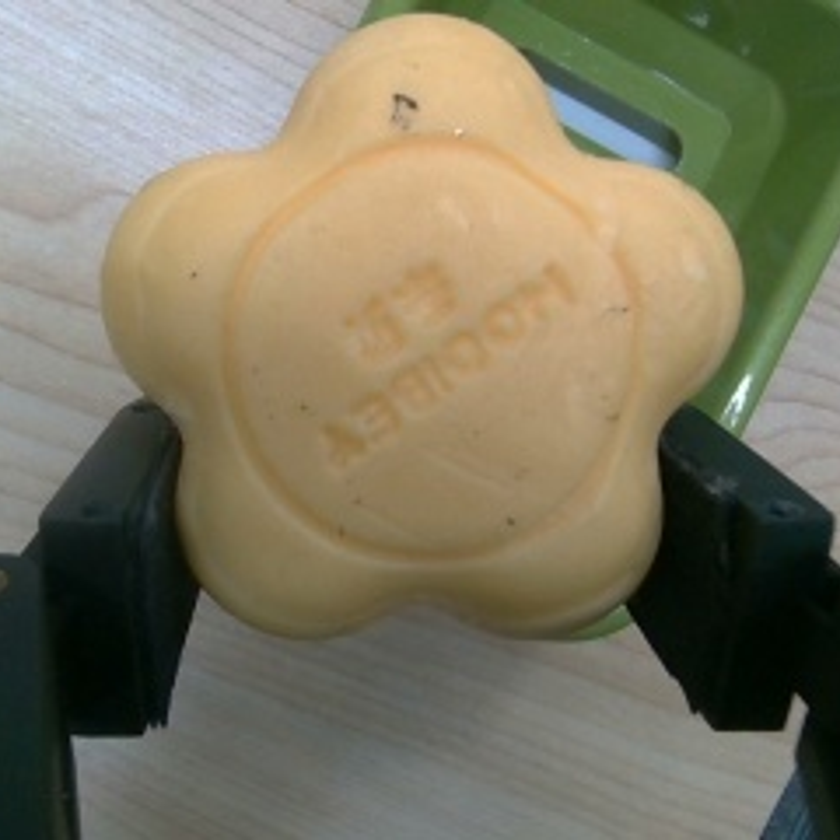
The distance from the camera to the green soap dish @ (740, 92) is 15.7 centimeters.
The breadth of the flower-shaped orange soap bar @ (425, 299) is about 6.2 centimeters.
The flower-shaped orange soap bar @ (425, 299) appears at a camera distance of 6.8 centimeters.
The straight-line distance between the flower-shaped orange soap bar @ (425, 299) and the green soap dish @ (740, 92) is 12.8 centimeters.
